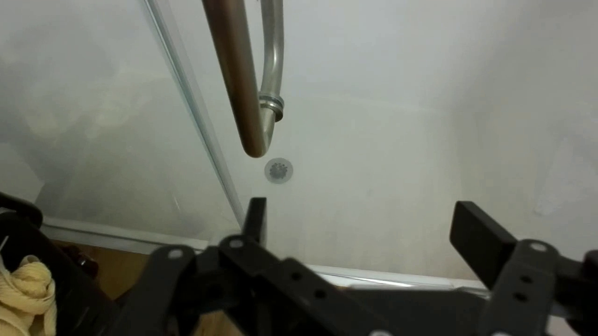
1. how far away is the spot at pixel (x=401, y=100) from the camera in this shot
A rough figure will do.
Approx. 52 inches.
2. Depth to the spot at pixel (x=540, y=265), please. A rough figure will do.
Approx. 4 inches.
3. the depth at the spot at pixel (x=60, y=252)? A rough figure will do.
Approx. 27 inches.
